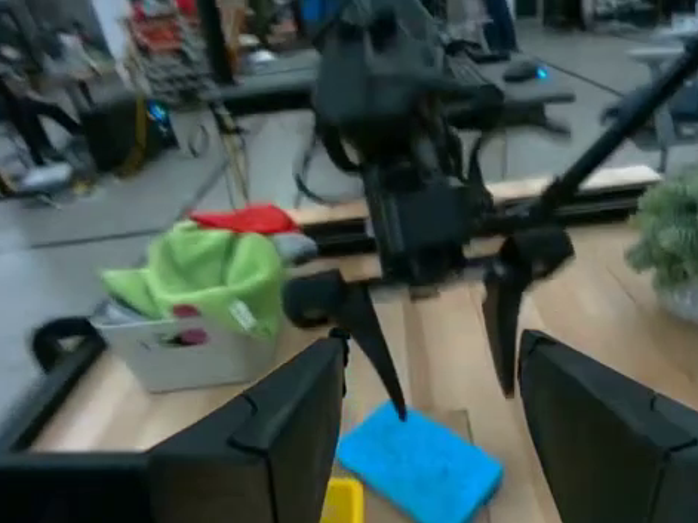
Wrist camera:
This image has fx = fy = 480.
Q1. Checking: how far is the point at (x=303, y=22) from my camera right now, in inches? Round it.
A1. around 33 in

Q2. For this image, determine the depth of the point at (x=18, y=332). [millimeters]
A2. around 2253 mm

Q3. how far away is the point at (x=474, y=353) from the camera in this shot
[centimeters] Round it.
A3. around 42 cm

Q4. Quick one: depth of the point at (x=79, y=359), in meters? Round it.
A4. around 0.49 m

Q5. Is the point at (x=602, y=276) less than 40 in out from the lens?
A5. yep

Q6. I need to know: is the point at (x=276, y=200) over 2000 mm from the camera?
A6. yep

